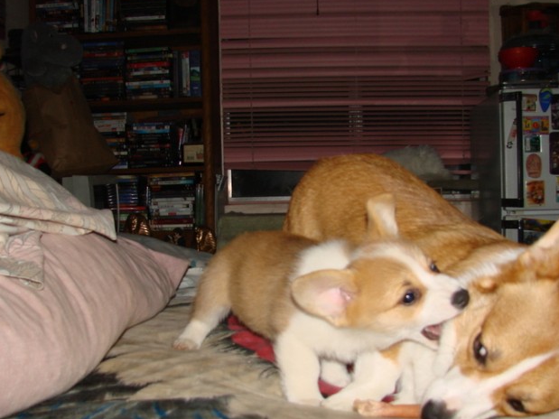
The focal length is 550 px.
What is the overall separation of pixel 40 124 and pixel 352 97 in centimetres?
328

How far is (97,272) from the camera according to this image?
1628 millimetres

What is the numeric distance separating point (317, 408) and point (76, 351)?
58cm

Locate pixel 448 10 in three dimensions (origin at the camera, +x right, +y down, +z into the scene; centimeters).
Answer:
(184, -216, 600)

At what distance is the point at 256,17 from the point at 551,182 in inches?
139

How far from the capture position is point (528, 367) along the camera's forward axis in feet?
3.69

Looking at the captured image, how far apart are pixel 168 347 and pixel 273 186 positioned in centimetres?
417

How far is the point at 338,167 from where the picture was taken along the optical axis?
236 cm

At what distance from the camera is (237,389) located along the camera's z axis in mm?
1319

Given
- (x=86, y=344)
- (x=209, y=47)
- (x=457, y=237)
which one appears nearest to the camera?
(x=86, y=344)

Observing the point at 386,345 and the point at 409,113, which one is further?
the point at 409,113

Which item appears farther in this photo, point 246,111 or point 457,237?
point 246,111

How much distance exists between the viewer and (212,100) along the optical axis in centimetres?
550

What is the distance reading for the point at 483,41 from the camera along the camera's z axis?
5934mm

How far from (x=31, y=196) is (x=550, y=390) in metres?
1.49

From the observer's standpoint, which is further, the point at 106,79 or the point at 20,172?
the point at 106,79

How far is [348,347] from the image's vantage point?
1.51 metres

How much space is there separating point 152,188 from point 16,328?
4491 millimetres

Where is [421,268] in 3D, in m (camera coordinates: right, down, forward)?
(0.38, 0.16, 1.48)

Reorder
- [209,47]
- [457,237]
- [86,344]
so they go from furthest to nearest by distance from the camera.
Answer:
[209,47] > [457,237] > [86,344]

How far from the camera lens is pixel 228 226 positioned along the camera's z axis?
4980mm

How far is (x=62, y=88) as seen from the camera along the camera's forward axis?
428cm

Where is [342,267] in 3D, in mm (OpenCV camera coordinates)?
(184, 170, 1592)
